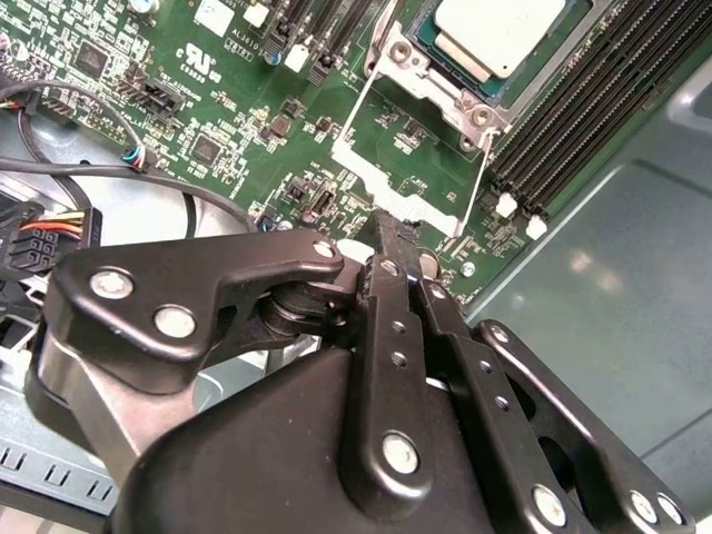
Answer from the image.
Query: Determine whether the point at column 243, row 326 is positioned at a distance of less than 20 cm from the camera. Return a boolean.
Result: True
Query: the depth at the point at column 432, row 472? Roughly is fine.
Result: 6 cm
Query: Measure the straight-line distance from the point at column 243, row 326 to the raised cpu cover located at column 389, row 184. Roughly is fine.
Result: 14 cm
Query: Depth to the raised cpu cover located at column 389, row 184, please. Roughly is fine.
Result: 22 cm
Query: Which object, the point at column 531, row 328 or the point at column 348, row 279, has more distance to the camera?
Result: The point at column 531, row 328
